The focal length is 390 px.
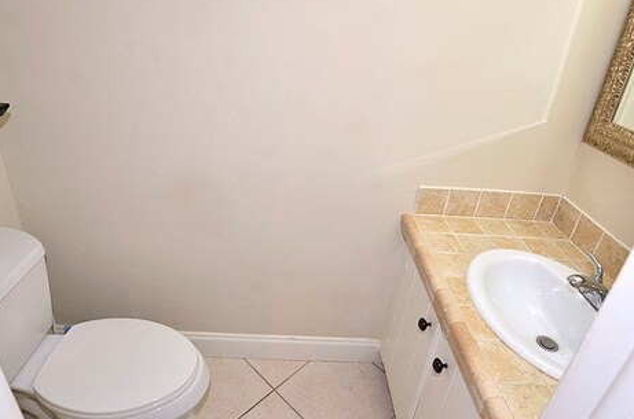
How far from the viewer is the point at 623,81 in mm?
1154

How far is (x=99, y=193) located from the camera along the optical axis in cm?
136

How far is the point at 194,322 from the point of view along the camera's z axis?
169cm

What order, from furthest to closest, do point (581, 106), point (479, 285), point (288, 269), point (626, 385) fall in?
point (288, 269)
point (581, 106)
point (479, 285)
point (626, 385)

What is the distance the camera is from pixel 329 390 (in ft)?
5.56

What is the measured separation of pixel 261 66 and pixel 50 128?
73 cm

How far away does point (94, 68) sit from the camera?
1.15 m

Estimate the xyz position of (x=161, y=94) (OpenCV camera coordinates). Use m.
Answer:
(-0.50, -0.37, 1.20)

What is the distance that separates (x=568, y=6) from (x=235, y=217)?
1251 millimetres

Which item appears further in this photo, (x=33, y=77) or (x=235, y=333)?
(x=235, y=333)

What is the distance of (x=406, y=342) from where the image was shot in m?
1.39

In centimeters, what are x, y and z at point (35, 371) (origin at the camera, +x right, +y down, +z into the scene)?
(-90, 52, 123)

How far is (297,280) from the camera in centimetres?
159

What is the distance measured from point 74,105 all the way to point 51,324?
2.59ft

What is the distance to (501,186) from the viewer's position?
4.65 ft

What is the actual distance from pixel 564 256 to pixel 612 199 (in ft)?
0.72

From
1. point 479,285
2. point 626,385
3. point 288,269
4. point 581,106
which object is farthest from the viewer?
point 288,269

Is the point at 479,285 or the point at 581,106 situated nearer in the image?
the point at 479,285

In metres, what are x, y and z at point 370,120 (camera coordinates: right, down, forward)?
(0.17, -0.30, 1.27)

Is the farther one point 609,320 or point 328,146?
point 328,146

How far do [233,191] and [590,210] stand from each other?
1205 mm

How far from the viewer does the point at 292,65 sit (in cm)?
118

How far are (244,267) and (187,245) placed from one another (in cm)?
24
